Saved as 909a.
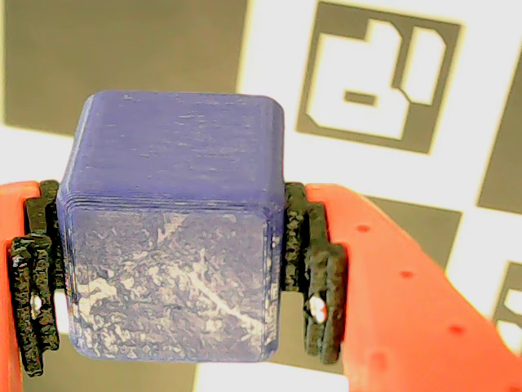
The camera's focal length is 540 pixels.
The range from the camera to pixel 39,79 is eleven centimetres.
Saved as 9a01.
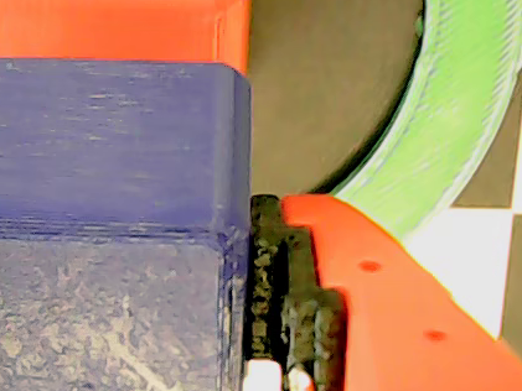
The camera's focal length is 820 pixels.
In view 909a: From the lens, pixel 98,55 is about eleven centimetres away.
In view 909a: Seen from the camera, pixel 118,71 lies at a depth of eleven centimetres.
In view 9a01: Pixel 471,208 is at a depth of eight centimetres.
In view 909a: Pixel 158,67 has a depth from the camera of eleven centimetres.
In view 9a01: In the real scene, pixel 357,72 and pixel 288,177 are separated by one centimetre, point to point.
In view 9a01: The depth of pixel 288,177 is eight centimetres.
